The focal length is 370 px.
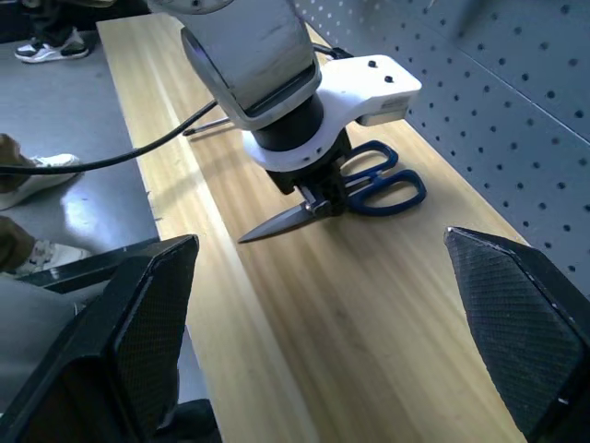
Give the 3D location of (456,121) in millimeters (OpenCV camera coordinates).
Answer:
(164, -97, 351)

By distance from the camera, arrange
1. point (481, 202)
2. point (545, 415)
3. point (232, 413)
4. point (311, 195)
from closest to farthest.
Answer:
point (545, 415) < point (232, 413) < point (311, 195) < point (481, 202)

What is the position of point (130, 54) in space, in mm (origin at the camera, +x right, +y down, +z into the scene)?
(-213, -222, 481)

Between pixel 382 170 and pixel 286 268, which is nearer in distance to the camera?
pixel 286 268

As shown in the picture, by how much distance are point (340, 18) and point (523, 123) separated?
0.942ft

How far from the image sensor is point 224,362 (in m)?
0.242

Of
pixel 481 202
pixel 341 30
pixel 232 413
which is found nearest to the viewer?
pixel 232 413

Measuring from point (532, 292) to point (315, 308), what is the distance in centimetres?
20.8

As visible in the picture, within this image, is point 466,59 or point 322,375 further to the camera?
point 466,59

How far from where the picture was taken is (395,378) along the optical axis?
0.238 metres

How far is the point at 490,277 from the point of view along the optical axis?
82 millimetres

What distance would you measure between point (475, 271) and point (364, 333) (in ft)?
0.594

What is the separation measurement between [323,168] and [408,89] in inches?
2.99

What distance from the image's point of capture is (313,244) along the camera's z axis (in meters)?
0.302

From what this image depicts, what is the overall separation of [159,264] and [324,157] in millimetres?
185

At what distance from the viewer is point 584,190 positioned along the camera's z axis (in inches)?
10.45

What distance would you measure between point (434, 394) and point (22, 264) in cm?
109.0

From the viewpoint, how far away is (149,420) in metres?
0.068

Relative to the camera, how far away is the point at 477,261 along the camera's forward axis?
0.290 feet

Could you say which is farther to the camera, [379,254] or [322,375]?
[379,254]

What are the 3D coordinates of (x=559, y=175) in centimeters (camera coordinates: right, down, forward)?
(21.0, -3.5, 27.7)

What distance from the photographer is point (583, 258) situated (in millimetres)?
283

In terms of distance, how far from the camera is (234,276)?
0.281 meters
